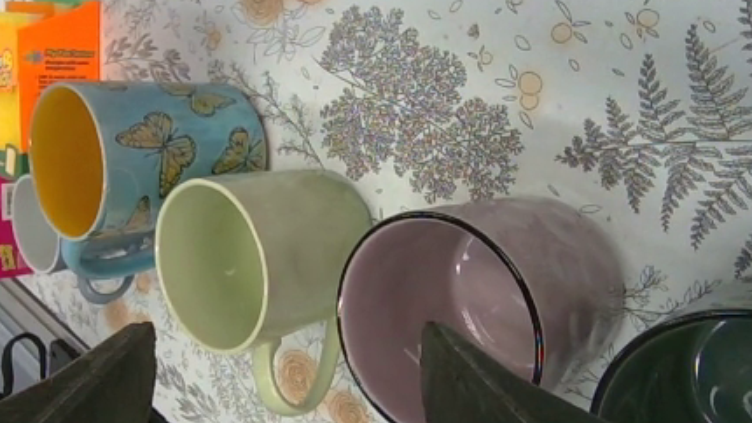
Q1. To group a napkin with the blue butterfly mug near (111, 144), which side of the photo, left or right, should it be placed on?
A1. Left

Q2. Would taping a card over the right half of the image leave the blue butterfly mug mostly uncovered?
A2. Yes

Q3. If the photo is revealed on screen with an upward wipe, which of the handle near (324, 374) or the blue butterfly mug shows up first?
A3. The handle

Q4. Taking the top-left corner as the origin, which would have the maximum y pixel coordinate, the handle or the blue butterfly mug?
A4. The handle

